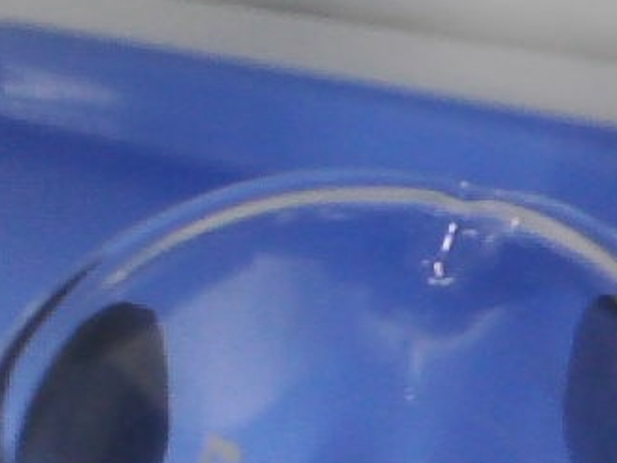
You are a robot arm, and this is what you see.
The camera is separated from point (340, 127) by 30.1 centimetres.
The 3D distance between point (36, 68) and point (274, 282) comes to 26.8 centimetres.
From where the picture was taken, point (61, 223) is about 31.3 centimetres away.
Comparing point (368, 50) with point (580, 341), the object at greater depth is point (368, 50).
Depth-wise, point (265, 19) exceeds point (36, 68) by 8.4 centimetres.
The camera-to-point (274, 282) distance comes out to 11.4 centimetres.
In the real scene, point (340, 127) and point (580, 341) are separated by 20.2 centimetres, point to point.
